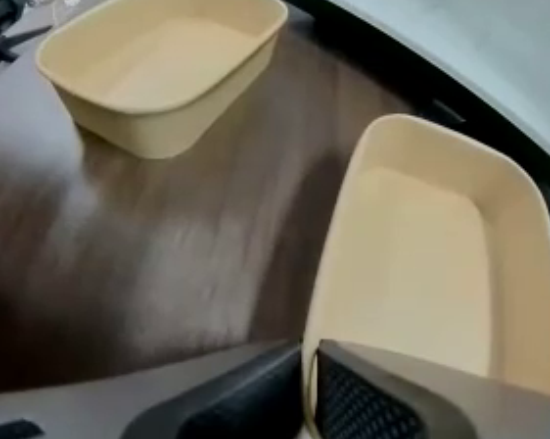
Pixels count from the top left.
How far away does the point at x=286, y=379 sit from the point where this was shot in cm? Tell me briefly.
=> Roughly 9.8 cm from the viewpoint.
Which one is more in the foreground, the point at x=120, y=273 or the point at x=61, y=136? Tell me briefly.
=> The point at x=120, y=273 is in front.
Depth reading at the point at x=106, y=304 in cm? Tell me briefly.
=> Somewhere near 13.3 cm.
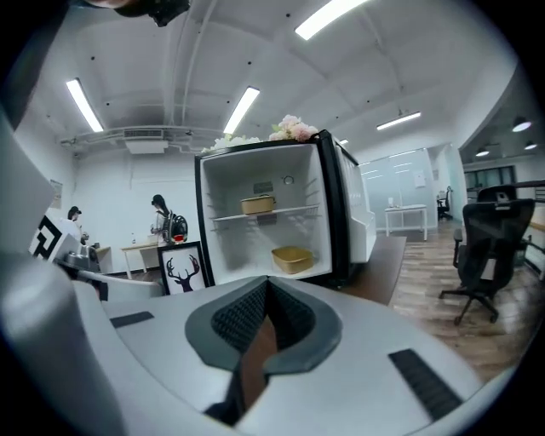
How far away does the point at x=318, y=279 sit from the point where this was shot in cm? Tell me briefly.
=> Roughly 37.5 cm from the viewpoint.
Which one is more in the foreground, the point at x=324, y=231 or the point at x=243, y=167? Tell me briefly.
=> The point at x=324, y=231 is in front.
Depth reading at the point at x=310, y=100 in cm? Tell me briefly.
=> Somewhere near 259.2 cm.
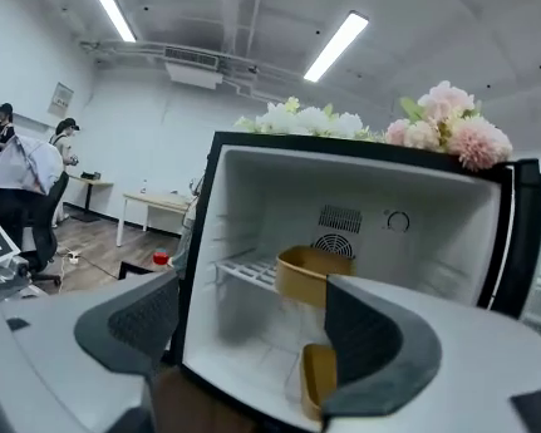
How far away does the point at x=427, y=193 sit from the point where this was shot in cm? Tell me briefly.
=> Roughly 23.5 cm from the viewpoint.
Which one is more in the foreground, the point at x=207, y=284 or the point at x=133, y=82? Tell me briefly.
=> The point at x=207, y=284 is in front.
Depth reading at the point at x=175, y=215 in cm? Tell me briefly.
=> Somewhere near 329.4 cm.
